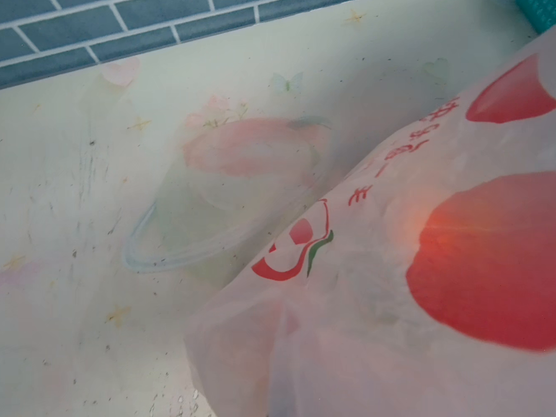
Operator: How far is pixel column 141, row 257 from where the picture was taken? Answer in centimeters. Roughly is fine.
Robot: 31 cm.
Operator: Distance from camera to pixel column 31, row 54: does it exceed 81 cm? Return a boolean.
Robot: False
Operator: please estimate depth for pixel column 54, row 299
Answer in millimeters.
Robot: 297 mm.
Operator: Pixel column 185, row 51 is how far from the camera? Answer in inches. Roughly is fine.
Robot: 16 in.
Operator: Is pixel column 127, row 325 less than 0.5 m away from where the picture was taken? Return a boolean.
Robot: True
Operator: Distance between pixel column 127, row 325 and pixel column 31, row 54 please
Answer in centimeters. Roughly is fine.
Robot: 39 cm.
